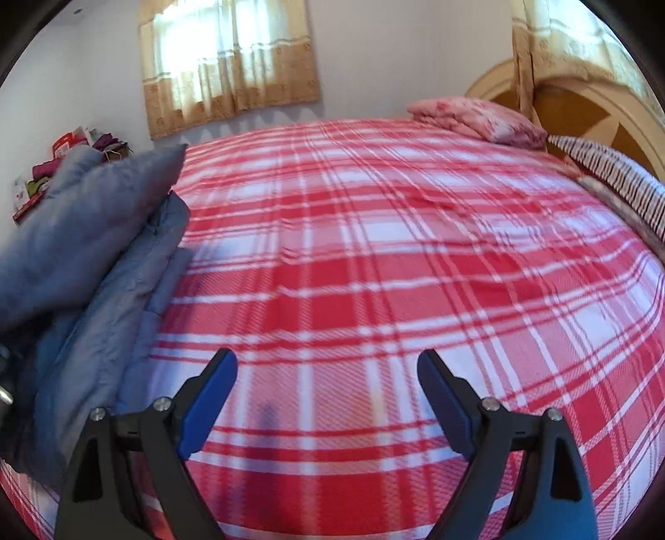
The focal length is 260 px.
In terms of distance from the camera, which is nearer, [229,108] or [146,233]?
[146,233]

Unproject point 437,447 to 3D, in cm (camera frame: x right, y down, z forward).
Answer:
(5.8, 8.3, 10.0)

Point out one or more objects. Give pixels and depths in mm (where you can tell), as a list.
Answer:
- curtained window [229,62]
- pink folded quilt [478,121]: 671 mm
- striped pillow [615,183]
- wooden headboard [582,108]

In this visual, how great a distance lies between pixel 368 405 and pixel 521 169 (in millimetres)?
652

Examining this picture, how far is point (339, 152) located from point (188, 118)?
1.898 metres

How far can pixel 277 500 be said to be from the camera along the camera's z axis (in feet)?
0.299

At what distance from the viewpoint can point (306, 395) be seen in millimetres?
132

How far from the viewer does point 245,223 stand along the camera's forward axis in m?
0.297

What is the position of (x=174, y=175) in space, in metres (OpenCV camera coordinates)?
(-0.135, -0.098, 0.186)

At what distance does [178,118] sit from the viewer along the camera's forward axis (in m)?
1.540

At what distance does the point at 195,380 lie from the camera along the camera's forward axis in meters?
0.081

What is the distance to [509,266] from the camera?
0.189 meters

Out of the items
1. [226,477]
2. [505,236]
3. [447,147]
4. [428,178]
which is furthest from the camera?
[447,147]

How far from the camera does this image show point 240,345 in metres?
0.165

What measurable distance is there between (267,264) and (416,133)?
2.500 ft

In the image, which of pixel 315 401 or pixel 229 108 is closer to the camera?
pixel 315 401

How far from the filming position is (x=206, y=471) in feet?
0.335

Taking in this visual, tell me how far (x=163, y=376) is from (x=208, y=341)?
0.045 metres
